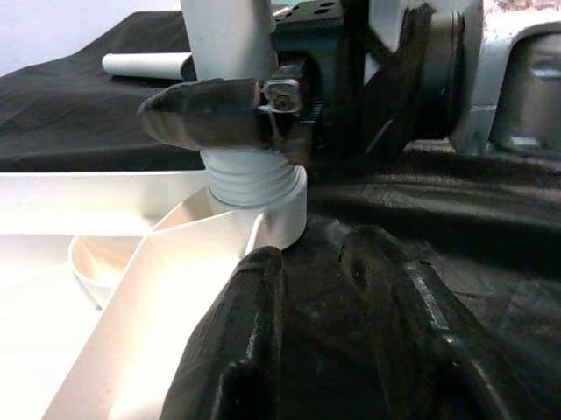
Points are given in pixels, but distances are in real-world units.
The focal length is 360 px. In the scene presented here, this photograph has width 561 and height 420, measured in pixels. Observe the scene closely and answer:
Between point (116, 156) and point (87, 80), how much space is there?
0.696 ft

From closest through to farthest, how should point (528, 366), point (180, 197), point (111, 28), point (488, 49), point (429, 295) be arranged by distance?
point (429, 295) → point (488, 49) → point (528, 366) → point (180, 197) → point (111, 28)

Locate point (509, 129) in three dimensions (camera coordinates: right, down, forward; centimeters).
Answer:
(6.9, -2.5, 10.9)

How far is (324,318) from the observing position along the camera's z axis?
0.172 meters

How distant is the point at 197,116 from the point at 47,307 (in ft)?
0.415

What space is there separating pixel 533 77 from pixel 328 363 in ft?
0.418

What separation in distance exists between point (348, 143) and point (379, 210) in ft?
0.344

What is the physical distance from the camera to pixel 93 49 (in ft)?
1.665

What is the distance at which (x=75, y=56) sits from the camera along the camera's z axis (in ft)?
1.647

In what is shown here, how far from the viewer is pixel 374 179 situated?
23.6 cm

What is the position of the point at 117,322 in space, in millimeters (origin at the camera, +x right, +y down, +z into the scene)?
(-66, 45, 141)

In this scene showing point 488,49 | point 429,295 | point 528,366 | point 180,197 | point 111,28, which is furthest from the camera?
point 111,28

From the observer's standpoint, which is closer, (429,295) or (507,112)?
(429,295)

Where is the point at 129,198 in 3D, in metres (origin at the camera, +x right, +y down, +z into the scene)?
(-0.091, -0.007, 0.210)

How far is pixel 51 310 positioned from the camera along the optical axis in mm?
173

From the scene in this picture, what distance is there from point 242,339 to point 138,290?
0.361ft

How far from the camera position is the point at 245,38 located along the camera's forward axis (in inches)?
5.10

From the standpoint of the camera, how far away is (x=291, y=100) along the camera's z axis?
0.374ft

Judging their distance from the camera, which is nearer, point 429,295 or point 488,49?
point 429,295

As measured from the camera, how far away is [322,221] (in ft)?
0.709

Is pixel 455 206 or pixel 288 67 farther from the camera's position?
pixel 455 206

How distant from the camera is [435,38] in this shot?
108 millimetres

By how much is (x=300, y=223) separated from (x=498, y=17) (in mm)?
124
